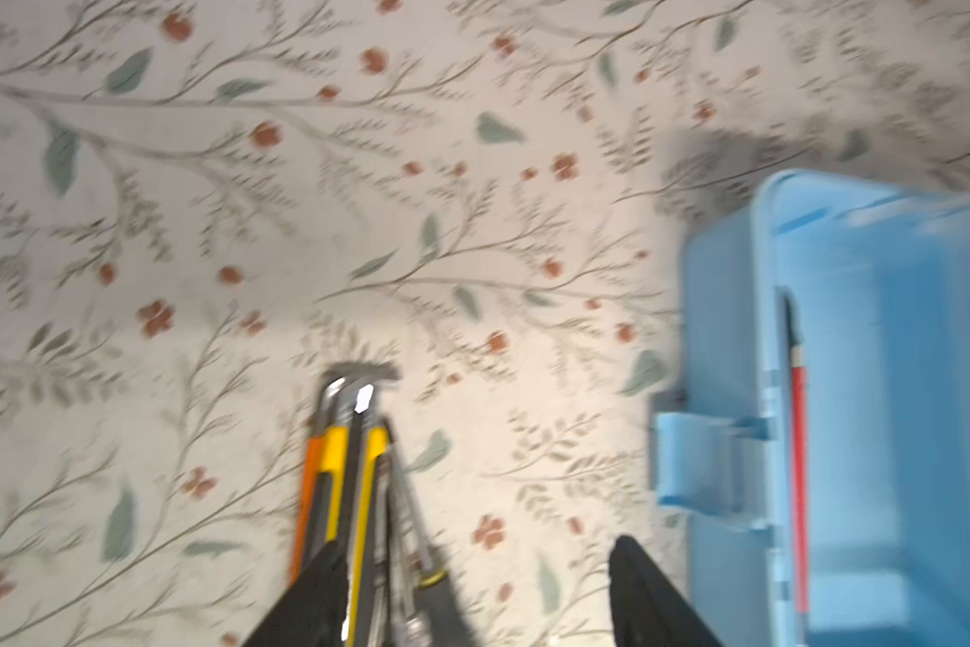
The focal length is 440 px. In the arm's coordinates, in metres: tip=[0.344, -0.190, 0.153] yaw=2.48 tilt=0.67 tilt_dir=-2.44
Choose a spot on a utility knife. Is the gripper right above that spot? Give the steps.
Utility knife: at (357, 497)
Spot straight below the gripper: (430, 469)
Offset right in the picture ≈ -0.035 m
Offset up in the picture ≈ -0.008 m
Picture right, in the arm's axes = (cos(yaw), sin(yaw)) = (cos(2.48), sin(2.48)) = (-0.789, 0.614)
Picture up, in the arm's axes = (-sin(yaw), cos(yaw)) = (-0.614, -0.789)
Move = offset right × picture right + offset up × picture up = -0.035 × (-0.789, 0.614) + (-0.008) × (-0.614, -0.789) = (0.033, -0.015) m
Target = tip + move = (0.344, -0.190) + (0.033, -0.015) = (0.377, -0.205) m
Distance to move = √(0.033² + (-0.015)²) = 0.036 m
Lined up (within 0.02 m)? 0.036 ≥ 0.02, so no
